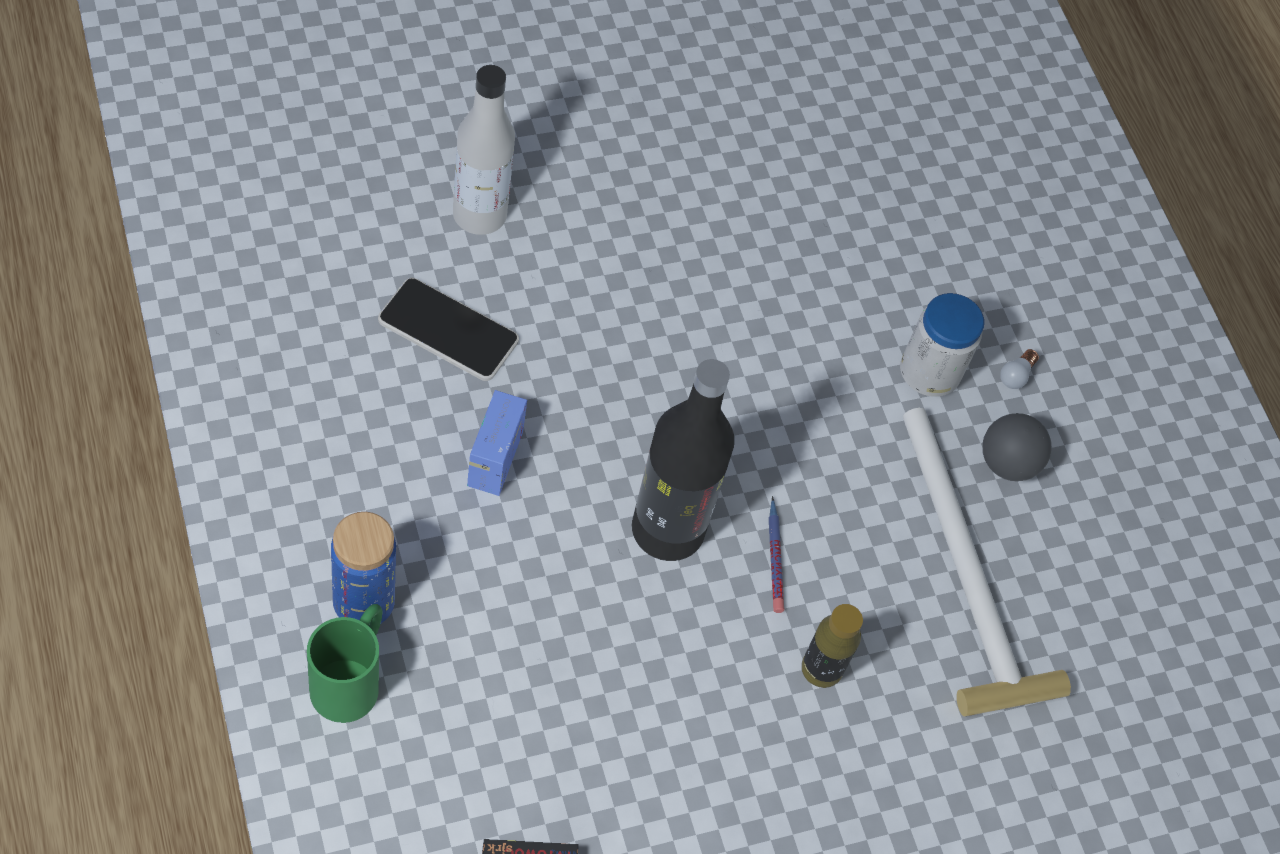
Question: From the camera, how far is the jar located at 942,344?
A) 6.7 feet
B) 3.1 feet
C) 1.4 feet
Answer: A

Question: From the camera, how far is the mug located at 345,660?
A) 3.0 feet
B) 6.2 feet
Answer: B

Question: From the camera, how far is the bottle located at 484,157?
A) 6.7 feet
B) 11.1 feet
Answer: A

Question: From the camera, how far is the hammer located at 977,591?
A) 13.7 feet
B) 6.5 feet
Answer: B

